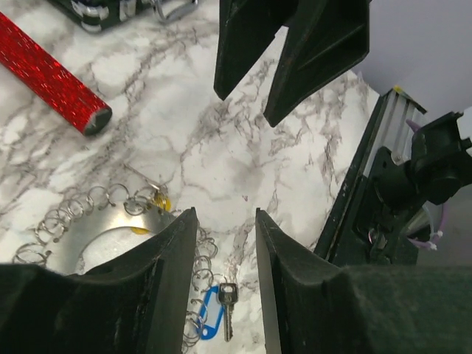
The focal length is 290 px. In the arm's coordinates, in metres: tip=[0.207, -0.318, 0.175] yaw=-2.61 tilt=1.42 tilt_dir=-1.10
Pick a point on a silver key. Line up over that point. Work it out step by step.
Silver key: pixel (228, 294)
Where the gripper would land: (164, 277)
Gap right in the picture: about 0.066 m
Gap up in the picture: about -0.011 m
Picture right, in the arm's axes = (cos(yaw), sin(yaw)) = (cos(-2.61), sin(-2.61)) = (-0.862, -0.507)
Picture up, in the arm's axes = (-sin(yaw), cos(yaw)) = (0.507, -0.862)
Move = gap right * picture right + gap up * picture up = 0.066 * (-0.862, -0.507) + (-0.011) * (0.507, -0.862) = (-0.062, -0.024) m
New position = tip + move = (0.207, -0.318) + (-0.062, -0.024) = (0.145, -0.342) m
Distance to move = sqrt((-0.062)^2 + (-0.024)^2) = 0.066 m
Lined up already (within 0.02 m)? 0.066 >= 0.02, so no
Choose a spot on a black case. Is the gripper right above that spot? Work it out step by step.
Black case: pixel (97, 15)
Where the gripper would land: (164, 277)
Gap right in the picture: about -0.126 m
Gap up in the picture: about 0.282 m
Picture right, in the arm's axes = (cos(yaw), sin(yaw)) = (cos(-2.61), sin(-2.61)) = (-0.862, -0.507)
Picture up, in the arm's axes = (-sin(yaw), cos(yaw)) = (0.507, -0.862)
Move = gap right * picture right + gap up * picture up = -0.126 * (-0.862, -0.507) + 0.282 * (0.507, -0.862) = (0.252, -0.179) m
New position = tip + move = (0.207, -0.318) + (0.252, -0.179) = (0.459, -0.497) m
Distance to move = sqrt(0.252^2 + (-0.179)^2) = 0.309 m
Lined up (within 0.02 m)? 0.309 >= 0.02, so no
